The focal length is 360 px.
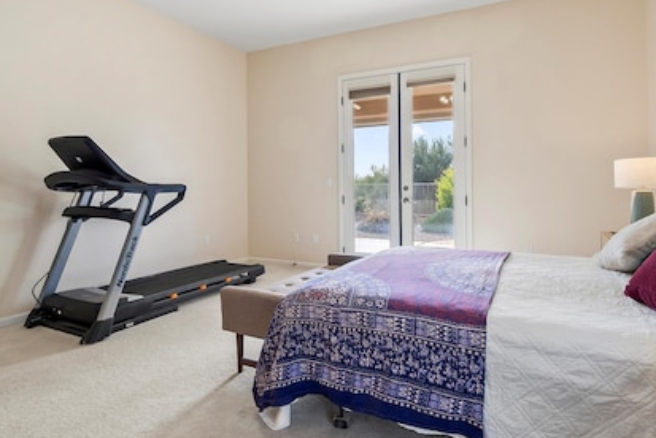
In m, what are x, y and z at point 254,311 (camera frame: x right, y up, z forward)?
(-0.36, -0.46, 2.00)

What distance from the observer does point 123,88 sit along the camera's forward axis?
12.5 ft

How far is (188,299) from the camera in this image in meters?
3.60

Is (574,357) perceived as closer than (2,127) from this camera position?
Yes

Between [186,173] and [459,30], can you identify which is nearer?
[459,30]

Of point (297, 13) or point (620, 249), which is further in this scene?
point (297, 13)

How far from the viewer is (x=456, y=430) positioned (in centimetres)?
134

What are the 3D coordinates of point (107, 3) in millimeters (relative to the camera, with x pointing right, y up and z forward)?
(-2125, 2134, 3615)

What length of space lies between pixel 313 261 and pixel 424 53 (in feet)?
9.65

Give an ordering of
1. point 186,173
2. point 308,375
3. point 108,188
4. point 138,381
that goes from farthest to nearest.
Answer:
point 186,173
point 108,188
point 138,381
point 308,375

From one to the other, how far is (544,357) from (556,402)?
0.45 ft

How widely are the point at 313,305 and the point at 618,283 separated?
4.55ft

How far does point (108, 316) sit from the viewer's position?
2.91m

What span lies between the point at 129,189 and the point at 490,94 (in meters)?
3.47

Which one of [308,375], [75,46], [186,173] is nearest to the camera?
[308,375]

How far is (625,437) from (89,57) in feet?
14.9

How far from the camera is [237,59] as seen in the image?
507 cm

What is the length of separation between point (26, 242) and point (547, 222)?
4.69 meters

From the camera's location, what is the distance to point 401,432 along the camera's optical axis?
1.70 metres

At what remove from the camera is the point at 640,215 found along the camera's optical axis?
247 centimetres

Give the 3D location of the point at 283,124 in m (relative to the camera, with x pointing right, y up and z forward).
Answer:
(-0.56, 1.33, 4.97)

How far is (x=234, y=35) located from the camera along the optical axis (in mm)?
4592

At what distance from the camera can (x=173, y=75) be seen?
4266 mm
